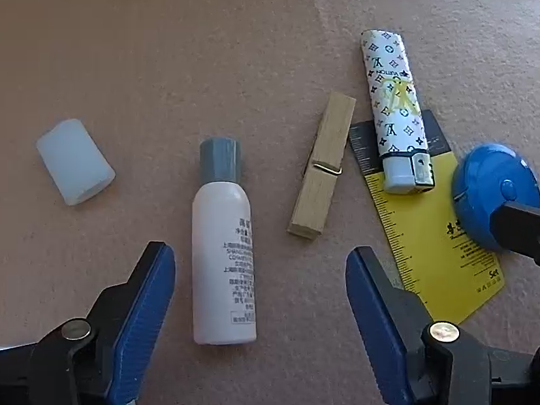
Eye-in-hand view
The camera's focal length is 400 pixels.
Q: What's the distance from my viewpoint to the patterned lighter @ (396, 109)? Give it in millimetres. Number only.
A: 167
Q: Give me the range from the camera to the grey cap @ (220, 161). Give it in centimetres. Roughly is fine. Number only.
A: 14
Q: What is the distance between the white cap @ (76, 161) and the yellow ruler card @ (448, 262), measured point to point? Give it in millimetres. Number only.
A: 154
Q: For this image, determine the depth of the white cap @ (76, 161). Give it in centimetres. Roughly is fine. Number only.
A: 14
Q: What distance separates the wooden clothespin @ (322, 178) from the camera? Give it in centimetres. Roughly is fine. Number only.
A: 15
